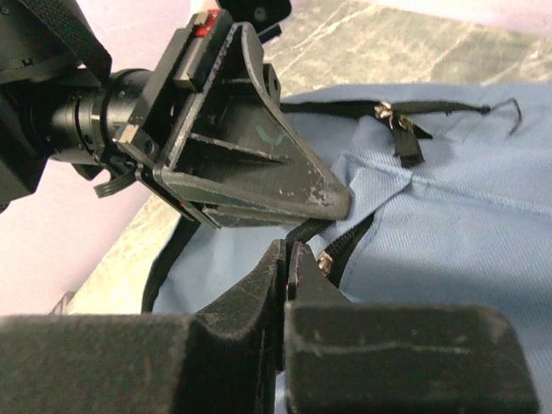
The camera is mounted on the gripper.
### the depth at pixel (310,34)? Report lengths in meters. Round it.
0.52 meters from the camera.

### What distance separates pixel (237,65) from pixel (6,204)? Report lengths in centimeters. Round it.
Roughly 16 centimeters in a straight line.

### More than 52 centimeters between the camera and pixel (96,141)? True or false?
False

